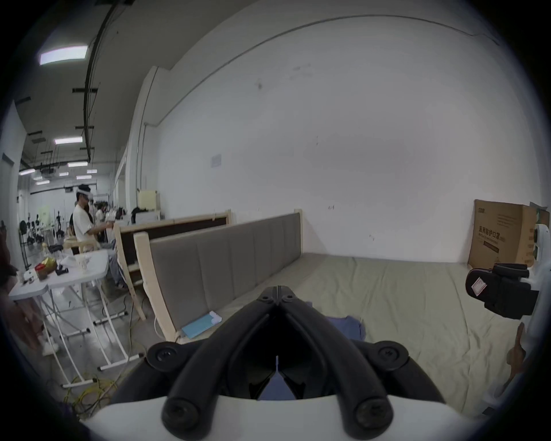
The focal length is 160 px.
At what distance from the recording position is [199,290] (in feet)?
1.791

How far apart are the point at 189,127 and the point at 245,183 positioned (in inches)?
64.66

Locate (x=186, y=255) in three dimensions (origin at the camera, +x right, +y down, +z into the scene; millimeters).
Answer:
(-309, 121, 506)

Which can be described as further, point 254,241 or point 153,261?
point 254,241

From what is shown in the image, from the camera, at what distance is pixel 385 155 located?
0.963 meters

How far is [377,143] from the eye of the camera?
980 mm

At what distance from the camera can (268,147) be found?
57.59 inches

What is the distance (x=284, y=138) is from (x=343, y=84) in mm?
754

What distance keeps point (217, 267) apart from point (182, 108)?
3224 millimetres

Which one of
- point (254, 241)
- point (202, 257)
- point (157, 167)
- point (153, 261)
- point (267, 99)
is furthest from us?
point (157, 167)

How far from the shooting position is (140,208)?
264.1 cm

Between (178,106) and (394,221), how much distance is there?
3863mm

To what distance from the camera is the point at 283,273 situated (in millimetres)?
1003

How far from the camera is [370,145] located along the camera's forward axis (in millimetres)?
1010

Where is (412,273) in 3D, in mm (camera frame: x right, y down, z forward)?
(861, 328, 753)

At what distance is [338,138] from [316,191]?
0.476m

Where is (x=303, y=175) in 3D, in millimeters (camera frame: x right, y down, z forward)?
(237, -384, 1331)

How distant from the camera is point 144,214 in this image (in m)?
2.467

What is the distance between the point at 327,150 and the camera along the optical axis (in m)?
1.193

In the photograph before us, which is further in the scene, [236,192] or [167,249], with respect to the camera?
[236,192]

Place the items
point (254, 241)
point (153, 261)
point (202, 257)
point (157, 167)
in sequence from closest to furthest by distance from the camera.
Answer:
1. point (153, 261)
2. point (202, 257)
3. point (254, 241)
4. point (157, 167)

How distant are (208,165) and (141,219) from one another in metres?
1.813

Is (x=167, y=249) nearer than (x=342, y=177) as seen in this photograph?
Yes
